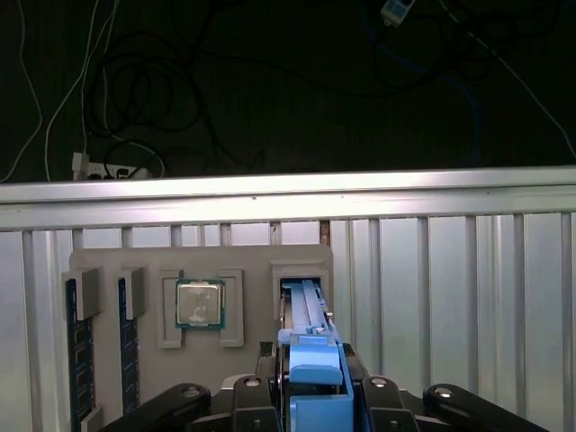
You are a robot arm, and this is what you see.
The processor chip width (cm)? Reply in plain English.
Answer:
Edge to edge, the processor chip spans 3.5 centimetres.
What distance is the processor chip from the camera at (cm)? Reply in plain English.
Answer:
The distance from the camera to the processor chip is 26.7 centimetres.
